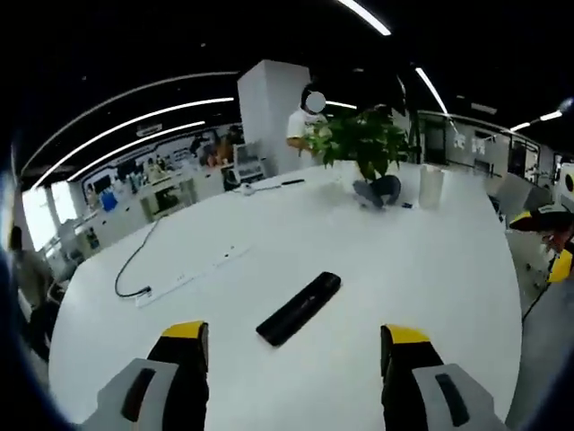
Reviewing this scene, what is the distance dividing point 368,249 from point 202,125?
14.902 ft

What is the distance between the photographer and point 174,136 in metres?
3.21

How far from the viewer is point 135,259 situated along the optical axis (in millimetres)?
441

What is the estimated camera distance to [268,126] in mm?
2478

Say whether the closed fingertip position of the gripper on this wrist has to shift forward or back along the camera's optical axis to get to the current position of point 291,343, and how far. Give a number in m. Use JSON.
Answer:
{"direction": "forward", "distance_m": 0.093}

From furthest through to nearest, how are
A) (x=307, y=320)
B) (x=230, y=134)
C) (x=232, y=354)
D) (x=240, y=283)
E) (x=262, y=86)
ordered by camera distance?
(x=230, y=134) > (x=262, y=86) > (x=240, y=283) > (x=307, y=320) > (x=232, y=354)

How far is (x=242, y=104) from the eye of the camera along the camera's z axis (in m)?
2.77

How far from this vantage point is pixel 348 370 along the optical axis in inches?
6.74

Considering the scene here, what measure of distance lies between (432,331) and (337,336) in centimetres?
13.8

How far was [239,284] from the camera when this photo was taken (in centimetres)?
33.1

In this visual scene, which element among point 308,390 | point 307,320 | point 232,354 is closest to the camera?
point 308,390

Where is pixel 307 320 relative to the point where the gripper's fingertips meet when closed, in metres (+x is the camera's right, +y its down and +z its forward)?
(0.018, 0.078, 0.123)

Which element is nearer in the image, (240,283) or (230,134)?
(240,283)

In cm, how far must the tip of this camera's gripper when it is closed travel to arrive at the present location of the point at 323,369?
13.2

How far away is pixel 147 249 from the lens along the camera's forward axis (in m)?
0.50

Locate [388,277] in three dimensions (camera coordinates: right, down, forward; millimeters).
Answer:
(160, 84, 295)

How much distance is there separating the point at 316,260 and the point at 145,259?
19.94 inches

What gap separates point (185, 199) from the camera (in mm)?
2509

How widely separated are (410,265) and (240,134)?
4.34m

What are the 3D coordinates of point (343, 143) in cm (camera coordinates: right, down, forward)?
(15.1, -27.8, 55.7)

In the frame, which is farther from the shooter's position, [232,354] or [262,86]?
[262,86]

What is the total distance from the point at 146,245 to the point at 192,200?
2.10 m

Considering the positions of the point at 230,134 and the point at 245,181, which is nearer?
the point at 245,181

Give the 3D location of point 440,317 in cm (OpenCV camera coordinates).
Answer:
(21.3, 13.0, 19.7)

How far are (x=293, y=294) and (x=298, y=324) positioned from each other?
0.07m

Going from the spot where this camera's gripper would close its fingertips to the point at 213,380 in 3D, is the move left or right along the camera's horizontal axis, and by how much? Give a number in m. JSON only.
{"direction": "left", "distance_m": 0.103}

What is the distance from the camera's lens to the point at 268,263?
378 millimetres
